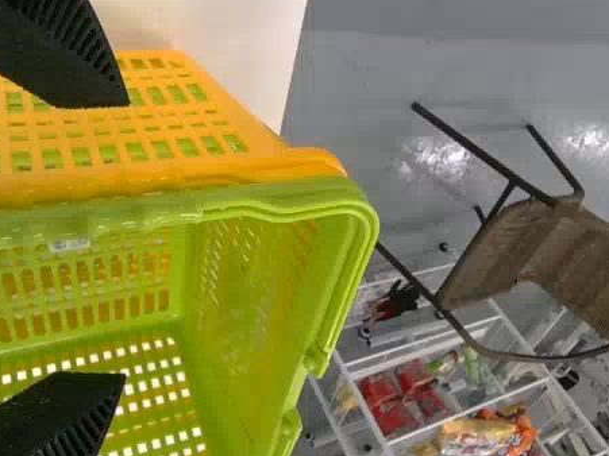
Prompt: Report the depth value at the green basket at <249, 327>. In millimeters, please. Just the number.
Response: 396

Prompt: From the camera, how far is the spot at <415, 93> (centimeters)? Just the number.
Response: 153.6

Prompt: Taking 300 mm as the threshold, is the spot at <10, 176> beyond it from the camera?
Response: No.

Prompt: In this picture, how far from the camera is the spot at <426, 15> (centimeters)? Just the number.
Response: 135.9

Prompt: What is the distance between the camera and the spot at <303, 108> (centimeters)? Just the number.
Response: 141.7

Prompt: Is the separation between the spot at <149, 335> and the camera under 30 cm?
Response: No.

